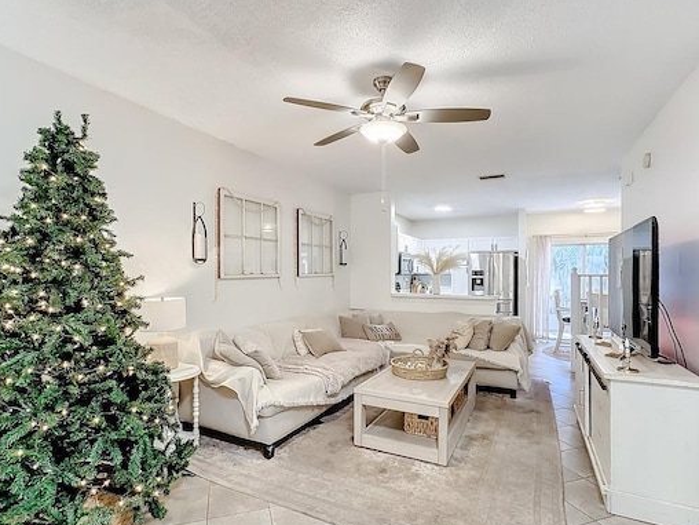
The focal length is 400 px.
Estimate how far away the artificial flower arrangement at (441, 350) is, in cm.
333.8
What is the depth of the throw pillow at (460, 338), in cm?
453.9
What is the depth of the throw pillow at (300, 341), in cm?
421.5
